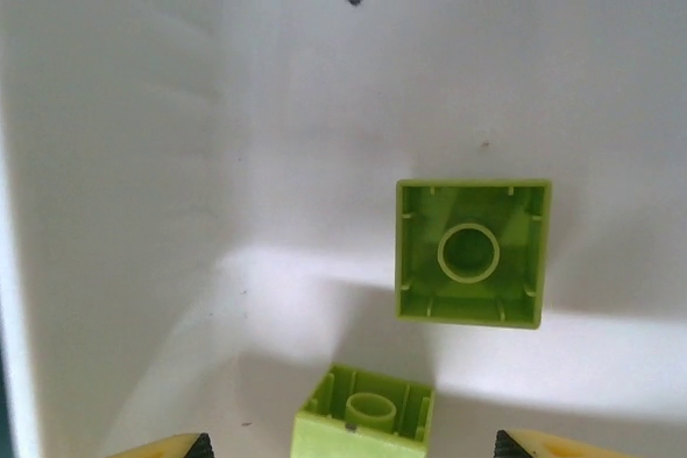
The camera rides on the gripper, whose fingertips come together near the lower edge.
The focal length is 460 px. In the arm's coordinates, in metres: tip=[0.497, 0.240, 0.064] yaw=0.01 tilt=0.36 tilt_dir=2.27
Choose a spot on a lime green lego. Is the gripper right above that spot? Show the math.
Lime green lego: pixel (363, 449)
Spot straight below the gripper: (366, 424)
Offset right in the image ≈ 0.000 m
Offset up in the image ≈ -0.005 m
Image right, in the arm's axes = (cos(yaw), sin(yaw)) = (cos(0.01), sin(0.01)) = (1.000, 0.010)
Image up, in the arm's axes = (-sin(yaw), cos(yaw)) = (-0.010, 1.000)
Move = offset right × image right + offset up × image up = 0.000 × (1.000, 0.010) + (-0.005) × (-0.010, 1.000) = (0.000, -0.005) m
Target = tip + move = (0.497, 0.240) + (0.000, -0.005) = (0.497, 0.235) m
Distance to move = √(0.000² + (-0.005)²) = 0.005 m
Lined up (within 0.02 m)? 0.005 < 0.02, so yes
